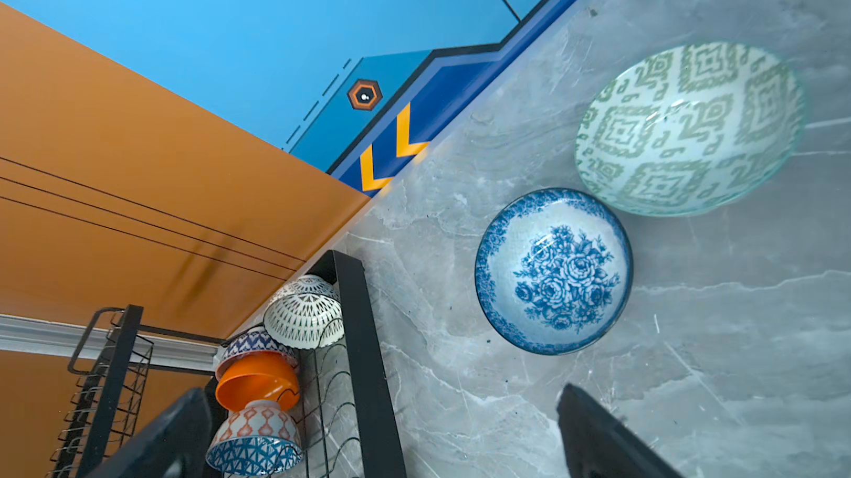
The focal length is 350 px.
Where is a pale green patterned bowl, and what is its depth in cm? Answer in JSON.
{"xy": [693, 127], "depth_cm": 26.2}
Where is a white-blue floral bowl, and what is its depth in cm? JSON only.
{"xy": [553, 260], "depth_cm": 30.9}
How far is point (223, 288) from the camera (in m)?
0.722
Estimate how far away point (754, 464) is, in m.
0.197
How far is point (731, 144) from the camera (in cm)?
24.2
